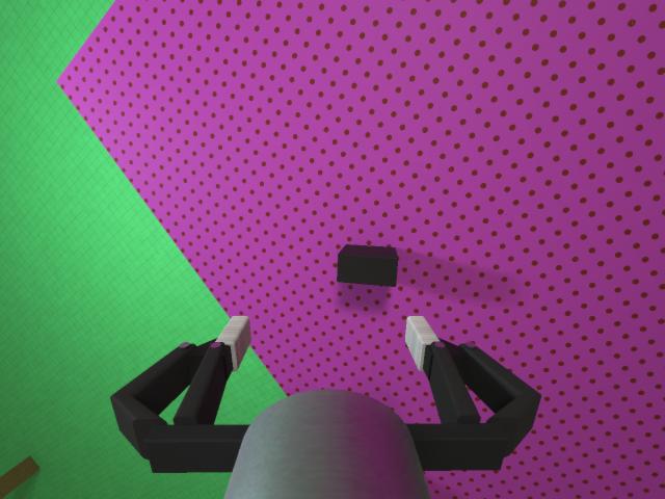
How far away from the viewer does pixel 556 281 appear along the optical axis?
0.352 metres

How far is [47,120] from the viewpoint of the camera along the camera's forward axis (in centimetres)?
137.2

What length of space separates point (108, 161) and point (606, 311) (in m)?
1.910

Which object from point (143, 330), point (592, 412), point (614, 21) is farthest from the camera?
point (143, 330)

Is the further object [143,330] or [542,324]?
[143,330]

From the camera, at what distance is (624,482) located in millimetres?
384

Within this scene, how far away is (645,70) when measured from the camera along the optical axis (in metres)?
0.295

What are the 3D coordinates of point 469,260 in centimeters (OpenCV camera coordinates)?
(19.4, 1.6, 36.8)

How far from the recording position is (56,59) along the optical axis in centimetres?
129.7

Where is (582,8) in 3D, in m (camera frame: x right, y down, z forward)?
(0.285, -0.274, 0.295)

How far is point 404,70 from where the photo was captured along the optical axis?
1.114 ft

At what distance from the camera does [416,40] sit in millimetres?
331

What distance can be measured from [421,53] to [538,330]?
0.409 metres

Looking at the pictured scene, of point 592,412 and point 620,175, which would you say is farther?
point 592,412

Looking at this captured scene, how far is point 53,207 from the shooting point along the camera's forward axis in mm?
1471

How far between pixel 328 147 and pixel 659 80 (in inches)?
15.27

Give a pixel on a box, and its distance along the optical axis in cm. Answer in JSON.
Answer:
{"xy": [368, 265], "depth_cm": 31.8}

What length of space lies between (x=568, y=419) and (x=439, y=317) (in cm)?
24.0
